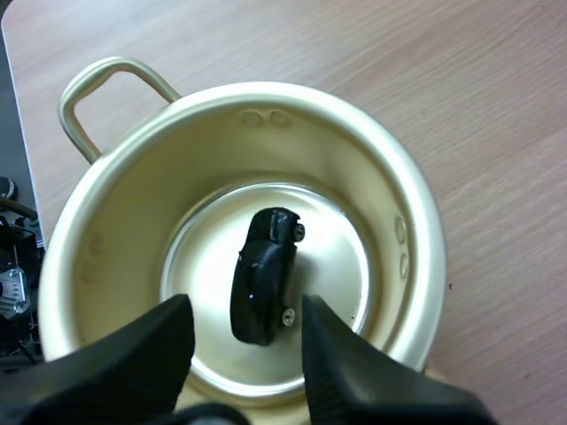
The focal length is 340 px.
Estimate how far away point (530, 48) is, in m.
0.226
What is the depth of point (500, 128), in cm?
20.9
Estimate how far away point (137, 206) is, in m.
0.174
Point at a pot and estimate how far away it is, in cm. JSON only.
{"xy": [154, 221], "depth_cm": 18.5}
